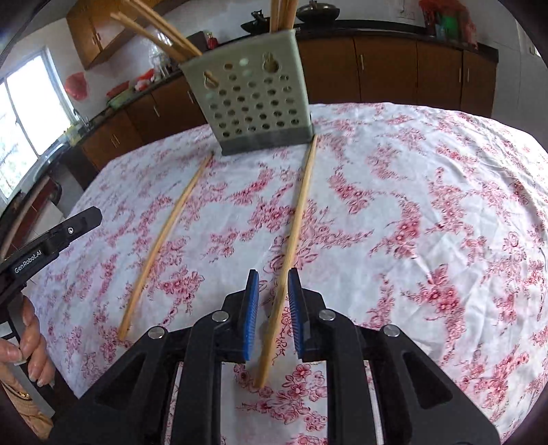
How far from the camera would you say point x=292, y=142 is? 0.252 m
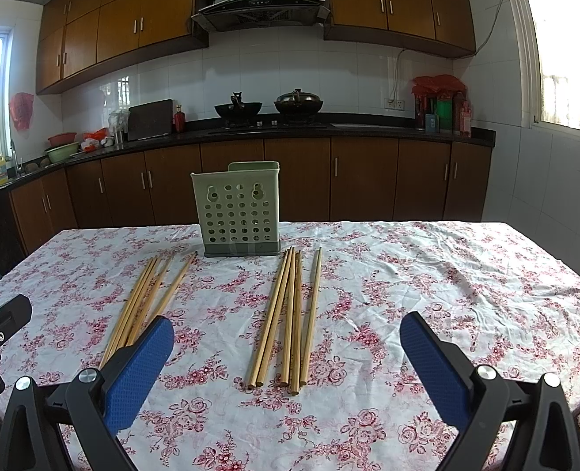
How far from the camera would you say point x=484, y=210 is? 1.612 m
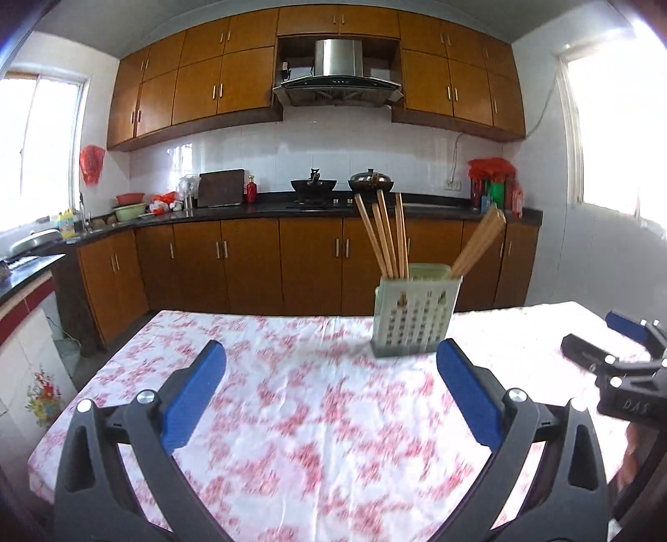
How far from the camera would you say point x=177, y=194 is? 1.885 m
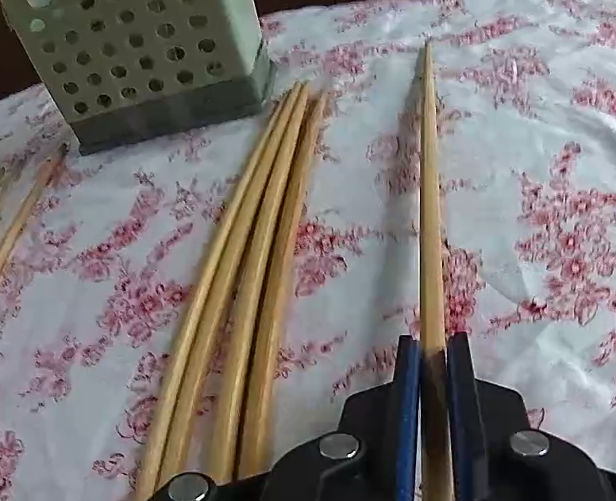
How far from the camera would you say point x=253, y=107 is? 0.256 m
